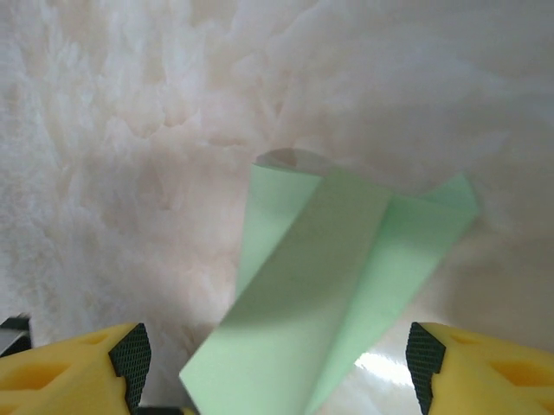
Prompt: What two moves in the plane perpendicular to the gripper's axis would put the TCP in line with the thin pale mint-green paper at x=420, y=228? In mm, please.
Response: Aligning the claw with the thin pale mint-green paper at x=420, y=228 in the gripper's own frame takes 42 mm to the right and 24 mm up.

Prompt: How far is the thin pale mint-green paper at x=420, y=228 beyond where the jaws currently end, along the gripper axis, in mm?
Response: The thin pale mint-green paper at x=420, y=228 is 20 mm ahead.

